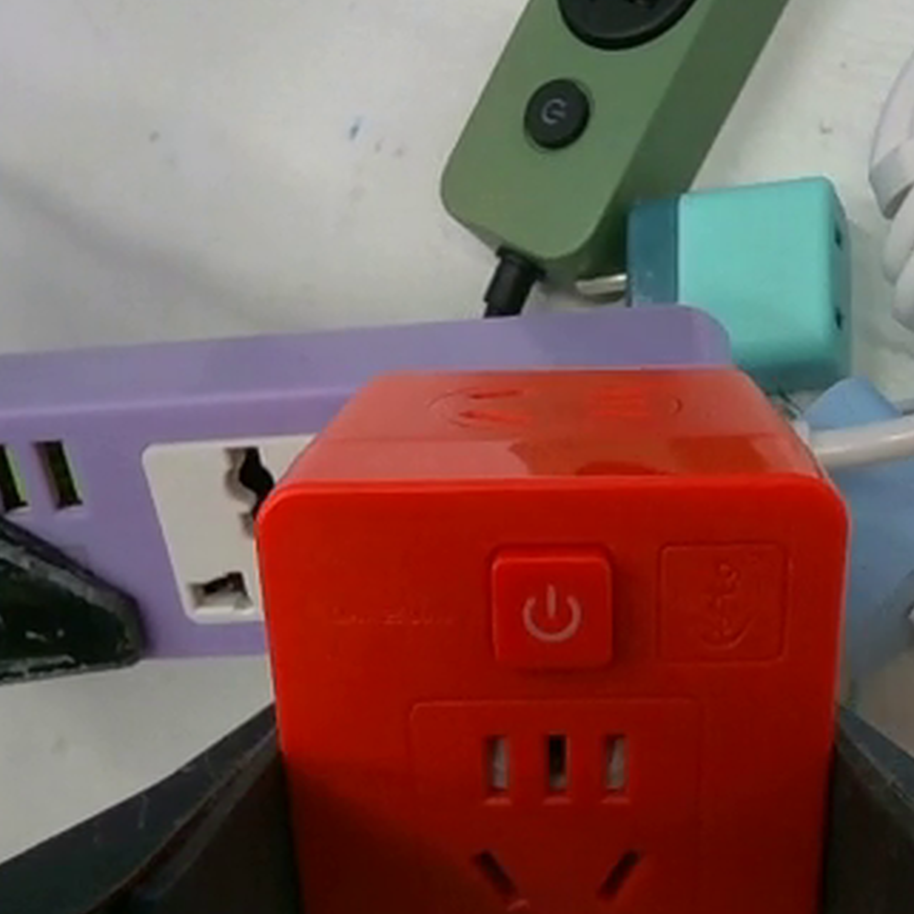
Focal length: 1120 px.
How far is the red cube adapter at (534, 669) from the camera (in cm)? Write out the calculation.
True size ≈ 5.8 cm
Edge pixels: (273, 673), (839, 666)
Size in the image = √((839 - 273)² + (673 - 666)²) = 566 px
Depth = focal length · true size / size in the image = 1120 · 5.8 / 566 = 11.5 cm
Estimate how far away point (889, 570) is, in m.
0.206
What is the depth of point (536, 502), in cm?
10.8
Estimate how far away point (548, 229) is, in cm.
25.0
